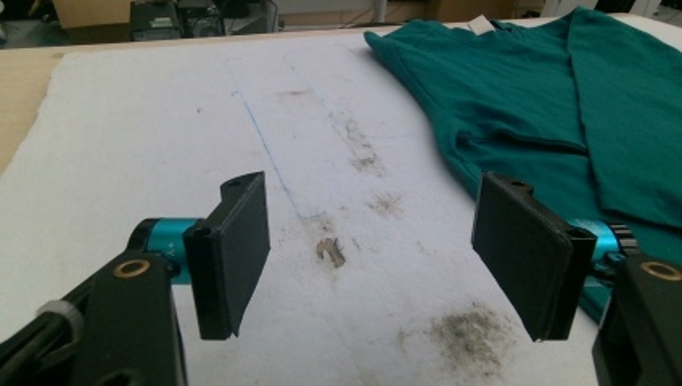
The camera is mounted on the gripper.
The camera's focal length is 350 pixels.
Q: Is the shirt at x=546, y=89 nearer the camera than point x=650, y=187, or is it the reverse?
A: point x=650, y=187
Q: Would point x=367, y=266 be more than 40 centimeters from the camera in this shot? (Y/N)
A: N
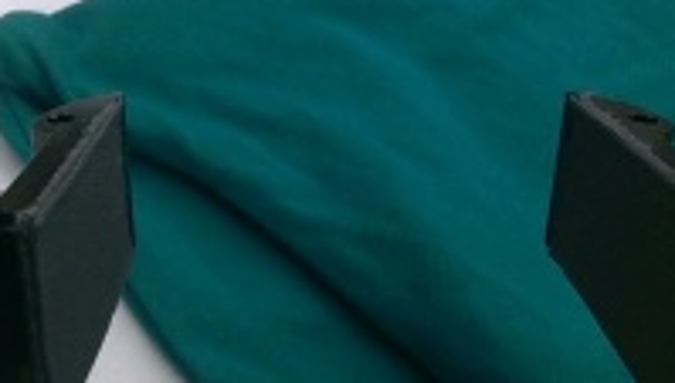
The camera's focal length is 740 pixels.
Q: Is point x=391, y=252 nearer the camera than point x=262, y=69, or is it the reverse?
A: point x=391, y=252
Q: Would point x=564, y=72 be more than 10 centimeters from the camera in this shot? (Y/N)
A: Y
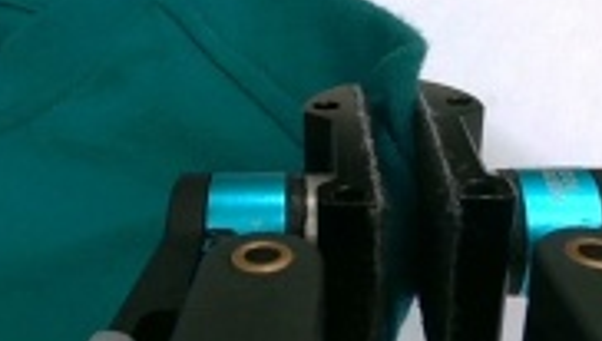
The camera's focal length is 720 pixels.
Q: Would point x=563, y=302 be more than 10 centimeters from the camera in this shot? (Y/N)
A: N
